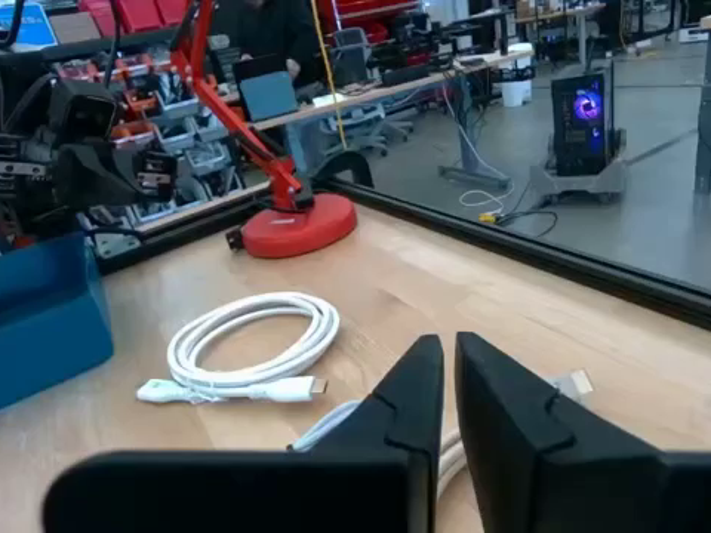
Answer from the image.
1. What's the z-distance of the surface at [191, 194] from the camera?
2283 mm.
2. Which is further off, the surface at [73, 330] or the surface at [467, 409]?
The surface at [73, 330].
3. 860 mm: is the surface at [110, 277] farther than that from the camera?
Nope.
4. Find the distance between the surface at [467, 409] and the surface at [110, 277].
648 mm.
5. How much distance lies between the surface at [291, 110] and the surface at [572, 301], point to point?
2108 mm.
